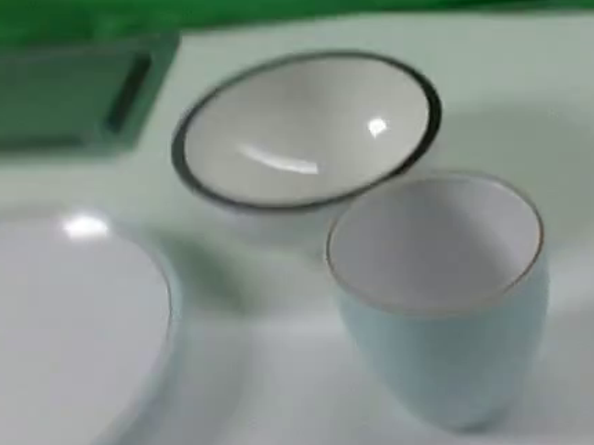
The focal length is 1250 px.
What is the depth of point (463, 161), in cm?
56.2
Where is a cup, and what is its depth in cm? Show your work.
Position in the image: (434, 242)
Edge pixels: (428, 174), (451, 428)
Apparent span = √((451 − 428)² + (428 − 174)²) = 255 px
Physical span ≈ 8.7 cm
Distance from the camera = focal length × physical span ÷ apparent span = 1250 × 8.7 ÷ 255 = 42.6 cm
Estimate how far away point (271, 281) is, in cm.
51.8
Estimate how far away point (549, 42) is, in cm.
62.8
